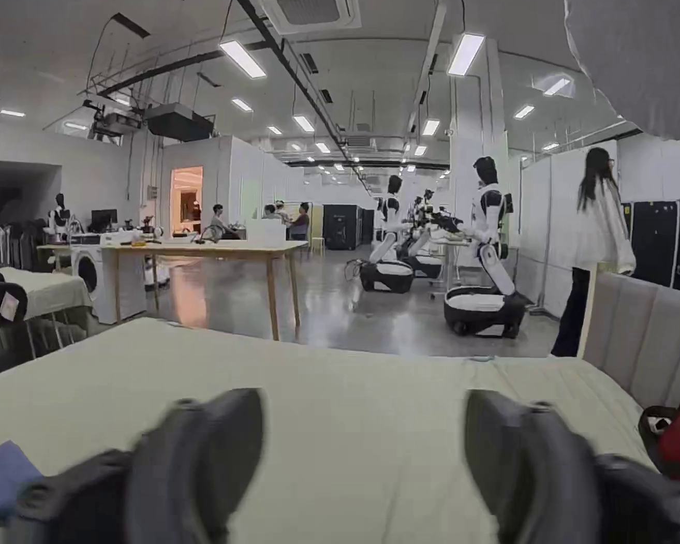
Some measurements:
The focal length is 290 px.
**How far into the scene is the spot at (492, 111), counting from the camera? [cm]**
Approx. 480.6 cm

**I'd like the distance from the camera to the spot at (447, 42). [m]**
Approx. 4.750 m

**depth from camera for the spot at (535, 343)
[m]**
Approx. 2.010 m

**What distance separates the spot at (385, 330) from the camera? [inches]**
Approx. 98.4 in

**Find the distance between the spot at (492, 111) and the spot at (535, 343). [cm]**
Approx. 497.5 cm

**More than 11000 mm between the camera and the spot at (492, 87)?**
No

